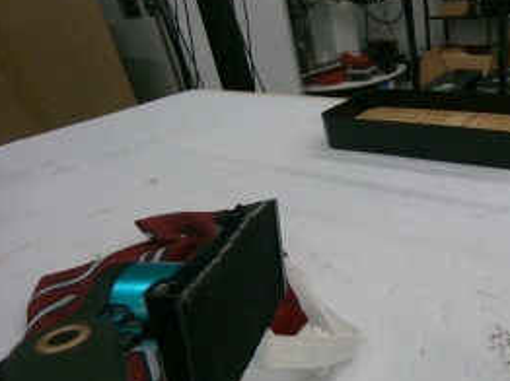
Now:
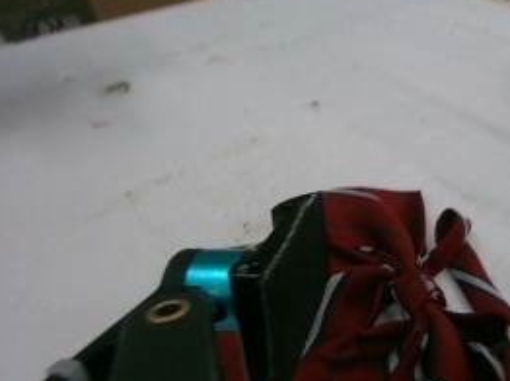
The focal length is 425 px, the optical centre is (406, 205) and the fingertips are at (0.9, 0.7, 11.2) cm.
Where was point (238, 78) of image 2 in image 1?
[86, 177]
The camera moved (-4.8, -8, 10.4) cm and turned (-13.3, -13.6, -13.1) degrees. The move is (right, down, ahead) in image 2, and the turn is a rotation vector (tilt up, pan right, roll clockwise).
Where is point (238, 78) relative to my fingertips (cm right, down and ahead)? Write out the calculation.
Same point in image 1: (86, 177)
Lens distortion: small
With the camera's turn undone = (86, 177) rotated by (13.3, 13.6, 13.1) degrees = (232, 29)
Shift in y = 29 - 78 = -49 px
Pixels from centre = 29 - 205 = -176 px
Depth = (focal length × move down - pixels from centre × move ahead) / shift = (425 × (-8) - (-176) × 10.4) / (-49) = (-3400 - (-1830.4)) / (-49) = -1569.6 / (-49) = 32.0 cm
Right of the camera = (x - centre x) × depth / focal length = (238 - 406) × 32.0 / 425 = -12.6 cm
Down from the camera = (y - centre y) × depth / focal length = (78 - 205) × 32.0 / 425 = -9.6 cm
Offset = (right, down, depth) - fingertips = (-12.6, -9.6, 32.0) - (0.9, 0.7, 11.2) = (-13.5, -10.3, 20.8) cm
Is that point where the fingertips would close? no
